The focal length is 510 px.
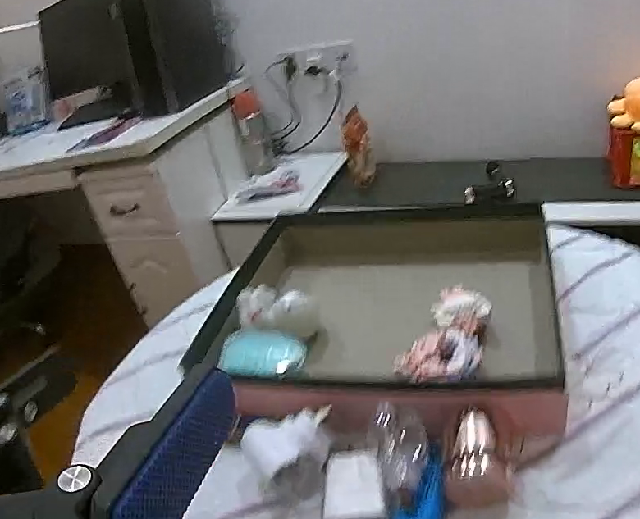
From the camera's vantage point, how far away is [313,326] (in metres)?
0.434

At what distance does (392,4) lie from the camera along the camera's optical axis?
1275 millimetres

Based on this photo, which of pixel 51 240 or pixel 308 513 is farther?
pixel 51 240

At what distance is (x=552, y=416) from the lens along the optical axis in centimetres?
29.1

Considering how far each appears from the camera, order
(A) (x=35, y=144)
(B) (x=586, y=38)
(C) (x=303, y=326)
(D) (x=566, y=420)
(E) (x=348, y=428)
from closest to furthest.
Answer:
(D) (x=566, y=420), (E) (x=348, y=428), (C) (x=303, y=326), (B) (x=586, y=38), (A) (x=35, y=144)

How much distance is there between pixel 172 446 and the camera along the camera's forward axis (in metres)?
0.089

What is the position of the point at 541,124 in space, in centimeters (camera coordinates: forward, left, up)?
(130.3, -62.0, 38.7)

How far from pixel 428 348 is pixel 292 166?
4.036 feet

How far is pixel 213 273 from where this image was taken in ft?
4.715

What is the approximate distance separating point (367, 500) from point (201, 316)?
11.48 inches

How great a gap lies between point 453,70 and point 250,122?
2.034 feet

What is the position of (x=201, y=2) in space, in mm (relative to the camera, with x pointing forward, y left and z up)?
(1343, 388, 739)

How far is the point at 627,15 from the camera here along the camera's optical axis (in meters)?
1.045

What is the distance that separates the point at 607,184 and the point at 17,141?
2157 millimetres

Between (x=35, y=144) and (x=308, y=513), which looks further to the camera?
(x=35, y=144)

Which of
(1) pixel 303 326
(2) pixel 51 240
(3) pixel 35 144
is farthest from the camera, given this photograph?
(2) pixel 51 240

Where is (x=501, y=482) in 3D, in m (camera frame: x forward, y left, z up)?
(0.258, -0.098, -0.131)

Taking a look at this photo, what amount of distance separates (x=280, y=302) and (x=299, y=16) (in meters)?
1.219

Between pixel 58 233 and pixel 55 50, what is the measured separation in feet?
3.797

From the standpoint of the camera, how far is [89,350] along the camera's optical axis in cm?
177.8

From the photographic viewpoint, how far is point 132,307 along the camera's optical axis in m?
1.952

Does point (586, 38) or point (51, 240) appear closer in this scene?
point (586, 38)

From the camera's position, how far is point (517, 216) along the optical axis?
46.4cm
